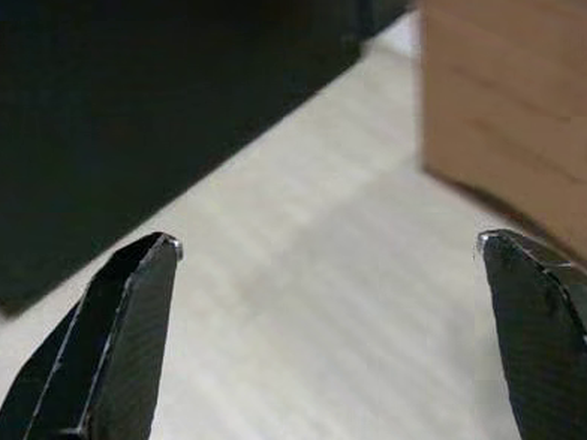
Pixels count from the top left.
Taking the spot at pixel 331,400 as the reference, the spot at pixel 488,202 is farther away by 129 mm.
